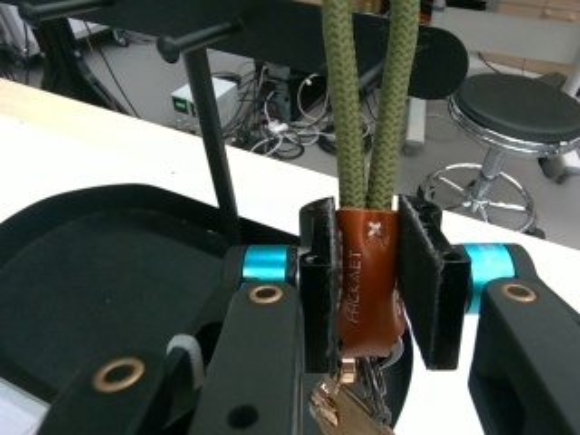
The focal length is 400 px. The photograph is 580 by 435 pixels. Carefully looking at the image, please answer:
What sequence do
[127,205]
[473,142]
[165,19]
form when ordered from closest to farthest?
[165,19]
[127,205]
[473,142]

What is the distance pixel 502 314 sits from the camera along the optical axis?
6.0 cm

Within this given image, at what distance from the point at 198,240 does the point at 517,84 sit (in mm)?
969

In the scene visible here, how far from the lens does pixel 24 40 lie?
148.7 cm

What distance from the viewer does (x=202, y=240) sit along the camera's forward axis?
31.7 centimetres

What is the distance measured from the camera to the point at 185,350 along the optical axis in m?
0.07

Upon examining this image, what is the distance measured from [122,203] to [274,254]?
11.19 inches

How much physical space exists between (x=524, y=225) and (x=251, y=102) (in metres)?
1.07

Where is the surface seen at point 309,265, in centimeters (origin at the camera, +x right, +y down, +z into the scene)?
(0.4, 0.9, 7.7)

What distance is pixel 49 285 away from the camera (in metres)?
0.29

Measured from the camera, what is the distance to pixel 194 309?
27.5cm

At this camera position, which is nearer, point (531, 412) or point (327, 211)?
point (531, 412)

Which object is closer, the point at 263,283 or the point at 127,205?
the point at 263,283

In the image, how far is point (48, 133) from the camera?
428 mm

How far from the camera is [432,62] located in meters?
0.13

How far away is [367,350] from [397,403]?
137 mm

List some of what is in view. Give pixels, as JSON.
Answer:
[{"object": "doubled olive cord", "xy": [392, 106]}]

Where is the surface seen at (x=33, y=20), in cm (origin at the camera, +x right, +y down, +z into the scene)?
(-9.4, -7.3, 15.4)
